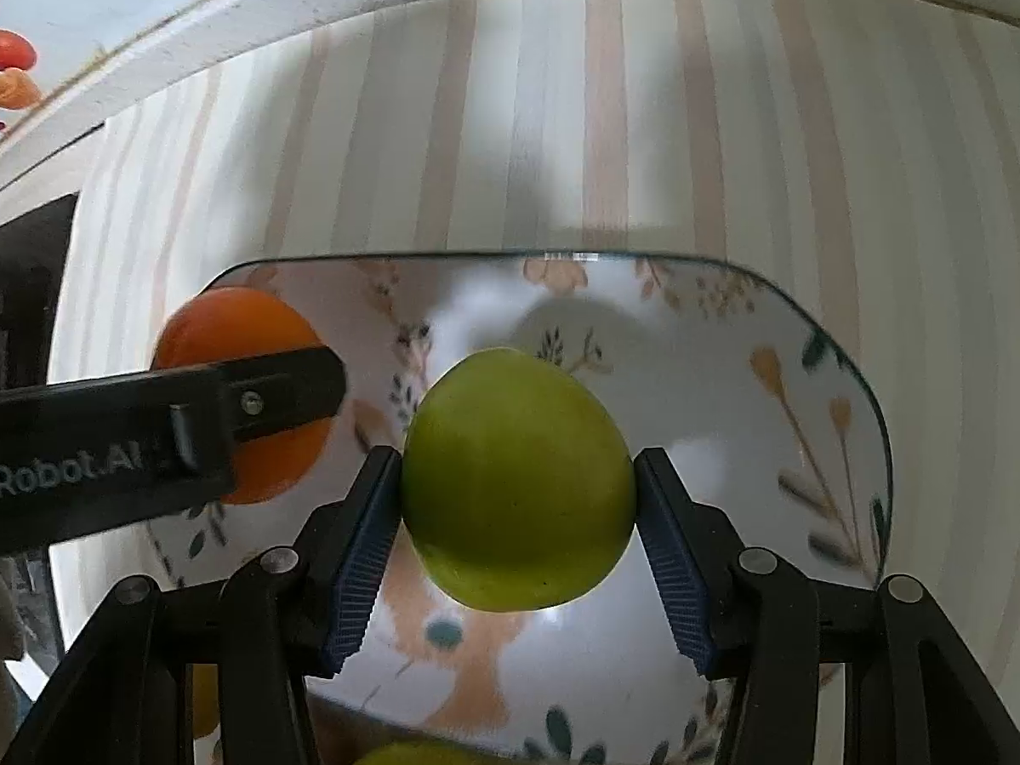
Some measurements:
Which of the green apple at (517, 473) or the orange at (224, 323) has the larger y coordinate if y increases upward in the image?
the orange
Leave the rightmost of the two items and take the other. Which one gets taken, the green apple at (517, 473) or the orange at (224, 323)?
the orange
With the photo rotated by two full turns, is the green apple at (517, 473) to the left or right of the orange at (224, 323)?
right
